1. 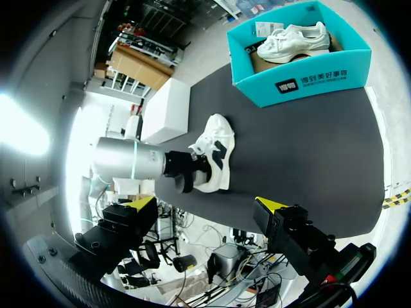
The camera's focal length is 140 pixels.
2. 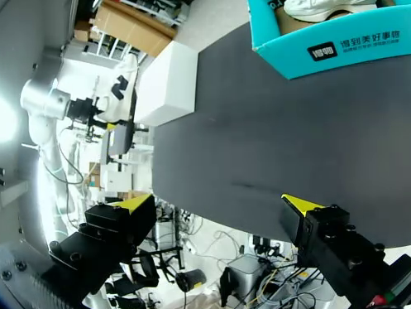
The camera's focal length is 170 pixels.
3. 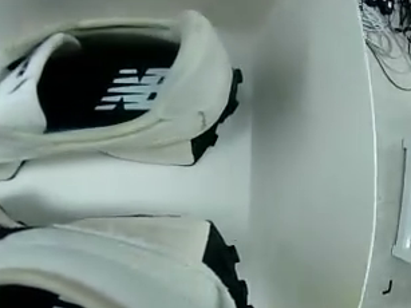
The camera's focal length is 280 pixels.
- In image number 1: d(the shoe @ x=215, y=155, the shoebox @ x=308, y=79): 36.2 cm
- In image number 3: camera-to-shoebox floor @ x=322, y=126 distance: 12.3 cm
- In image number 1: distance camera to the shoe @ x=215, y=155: 44.7 cm
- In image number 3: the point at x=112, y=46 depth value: 16.8 cm
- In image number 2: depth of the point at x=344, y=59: 24.2 cm
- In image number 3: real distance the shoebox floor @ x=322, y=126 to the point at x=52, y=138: 13.1 cm
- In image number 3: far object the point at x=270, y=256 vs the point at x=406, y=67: The point at x=406, y=67
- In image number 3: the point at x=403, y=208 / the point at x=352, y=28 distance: 129.0 cm
